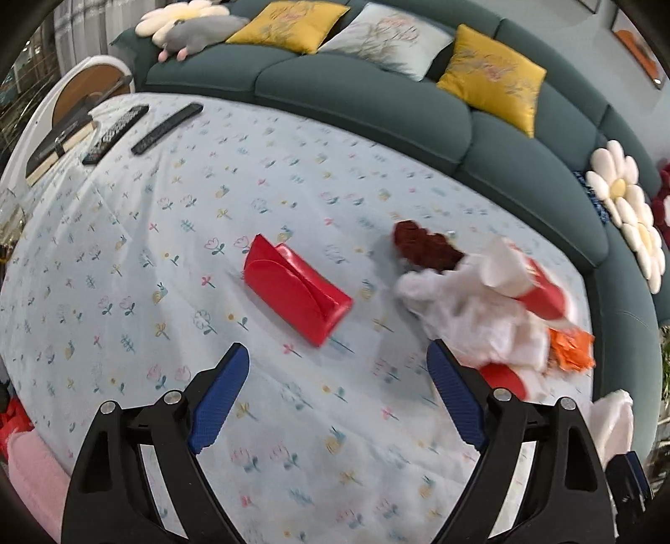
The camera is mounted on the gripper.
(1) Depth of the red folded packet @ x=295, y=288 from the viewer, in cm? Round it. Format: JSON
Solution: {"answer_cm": 18}
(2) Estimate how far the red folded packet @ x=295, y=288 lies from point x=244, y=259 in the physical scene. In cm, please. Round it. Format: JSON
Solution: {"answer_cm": 8}
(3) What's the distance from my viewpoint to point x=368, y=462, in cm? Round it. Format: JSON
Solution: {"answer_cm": 16}
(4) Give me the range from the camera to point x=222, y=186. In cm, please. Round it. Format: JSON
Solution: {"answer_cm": 27}
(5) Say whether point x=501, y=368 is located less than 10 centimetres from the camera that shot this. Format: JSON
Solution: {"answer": false}
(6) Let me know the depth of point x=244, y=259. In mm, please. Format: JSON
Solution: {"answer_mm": 230}
